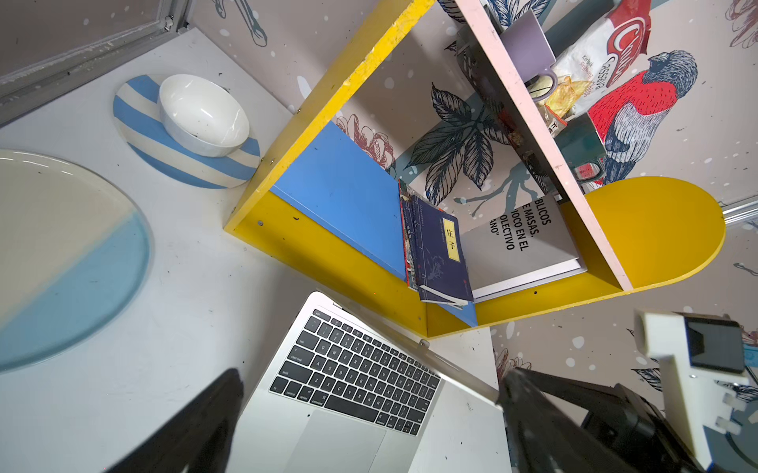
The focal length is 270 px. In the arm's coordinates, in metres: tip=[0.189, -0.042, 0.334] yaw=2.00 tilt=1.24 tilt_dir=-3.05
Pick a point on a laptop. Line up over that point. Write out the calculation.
Laptop: pixel (338, 411)
Where the gripper would land: (160, 419)
Offset right in the picture ≈ 0.180 m
Offset up in the picture ≈ 0.011 m
Picture right, in the arm's axes = (cos(yaw), sin(yaw)) = (cos(2.00), sin(2.00)) = (-0.416, 0.909)
Picture up, in the arm's axes = (-sin(yaw), cos(yaw)) = (-0.909, -0.416)
Move = offset right × picture right + offset up × picture up = 0.180 × (-0.416, 0.909) + 0.011 × (-0.909, -0.416) = (-0.085, 0.159) m
Goal = tip + move = (0.189, -0.042) + (-0.085, 0.159) = (0.104, 0.117) m
Length of the move = √((-0.085)² + 0.159²) = 0.180 m
Lined up to begin with (within 0.02 m)? 0.180 ≥ 0.02, so no
